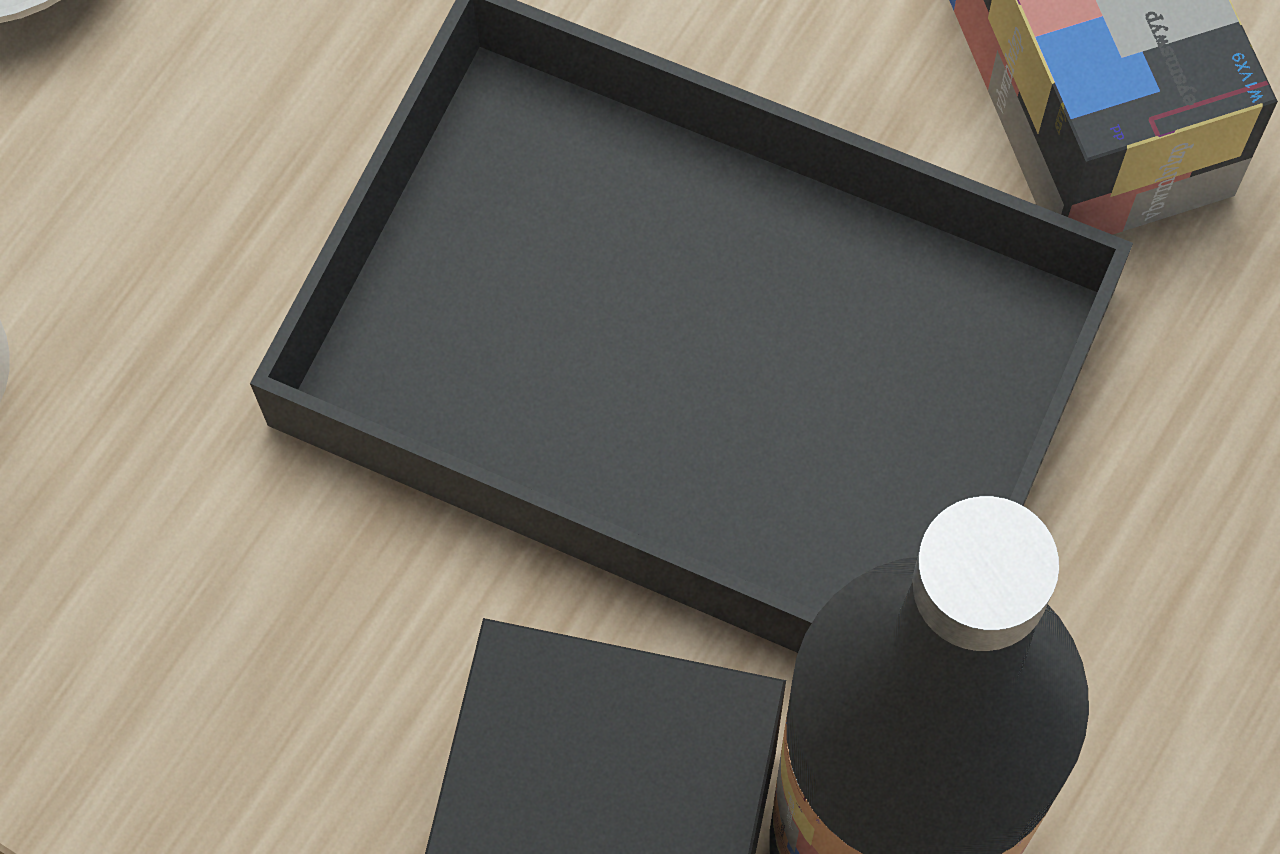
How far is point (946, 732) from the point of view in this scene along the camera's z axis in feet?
2.066

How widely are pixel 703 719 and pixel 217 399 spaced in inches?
9.23

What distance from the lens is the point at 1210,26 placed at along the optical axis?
86.9cm

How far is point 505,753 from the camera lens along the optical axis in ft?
2.511

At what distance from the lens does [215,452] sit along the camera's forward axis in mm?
900

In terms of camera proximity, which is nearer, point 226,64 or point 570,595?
point 570,595

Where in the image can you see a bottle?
[935,698]

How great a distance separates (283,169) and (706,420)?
17.8 centimetres

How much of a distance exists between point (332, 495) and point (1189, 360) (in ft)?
0.972

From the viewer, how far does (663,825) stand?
75.7cm

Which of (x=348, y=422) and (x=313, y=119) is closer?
(x=348, y=422)

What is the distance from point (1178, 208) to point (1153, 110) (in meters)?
0.070

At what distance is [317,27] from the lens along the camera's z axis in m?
0.956

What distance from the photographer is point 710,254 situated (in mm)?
920

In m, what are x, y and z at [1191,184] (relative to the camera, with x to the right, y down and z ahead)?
(0.188, -0.083, 0.903)

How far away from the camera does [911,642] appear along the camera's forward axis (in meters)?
0.604

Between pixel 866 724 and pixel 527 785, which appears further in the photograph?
pixel 527 785

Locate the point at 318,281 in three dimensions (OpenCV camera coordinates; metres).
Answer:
(-0.107, -0.048, 0.878)
